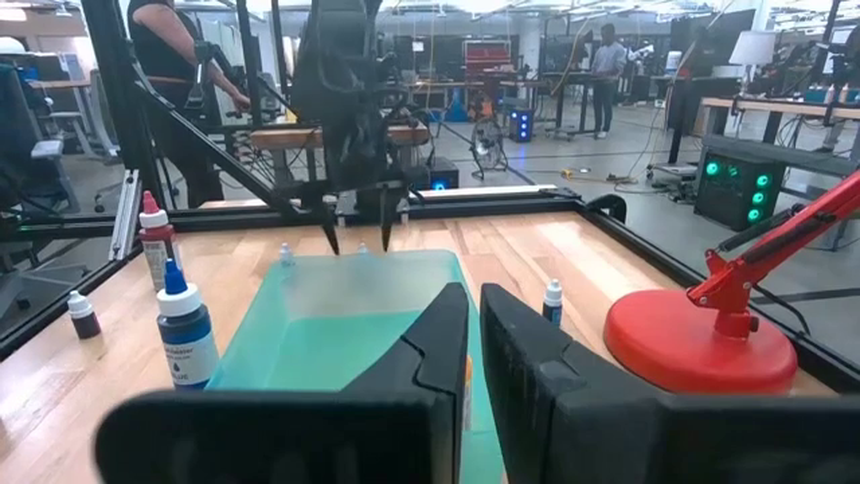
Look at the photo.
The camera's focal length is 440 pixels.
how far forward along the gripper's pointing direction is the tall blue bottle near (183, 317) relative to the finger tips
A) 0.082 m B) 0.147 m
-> B)
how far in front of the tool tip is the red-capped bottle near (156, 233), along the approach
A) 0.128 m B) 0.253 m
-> B)
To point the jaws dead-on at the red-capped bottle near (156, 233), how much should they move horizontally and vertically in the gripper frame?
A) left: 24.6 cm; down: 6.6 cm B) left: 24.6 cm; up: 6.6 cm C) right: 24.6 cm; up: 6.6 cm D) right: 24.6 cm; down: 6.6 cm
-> A)
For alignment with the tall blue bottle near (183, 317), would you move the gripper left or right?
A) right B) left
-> B)
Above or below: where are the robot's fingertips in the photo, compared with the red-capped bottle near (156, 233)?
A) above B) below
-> B)
